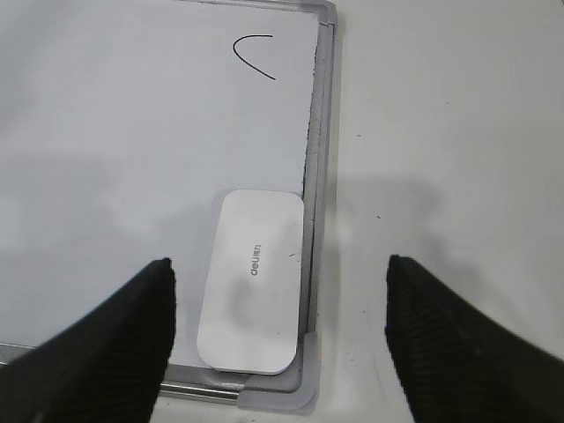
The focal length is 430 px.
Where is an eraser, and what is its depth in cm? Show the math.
Position in the image: (251, 279)
Opposite edges: (206, 279), (299, 284)
Size in the image = √((299 − 206)² + (284 − 279)²) = 93 px
Real size ≈ 6.0 cm
Depth = focal length × real size / size in the image = 430 × 6.0 / 93 = 27.7 cm
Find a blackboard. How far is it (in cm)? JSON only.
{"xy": [319, 131], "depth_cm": 40.7}
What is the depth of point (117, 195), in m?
0.35
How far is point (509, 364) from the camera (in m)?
0.07
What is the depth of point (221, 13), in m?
0.51
